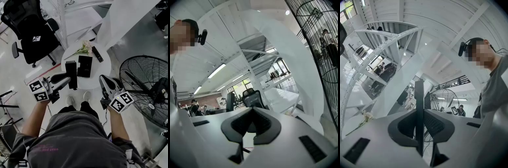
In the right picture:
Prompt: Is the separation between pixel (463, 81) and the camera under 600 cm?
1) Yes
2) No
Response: 1

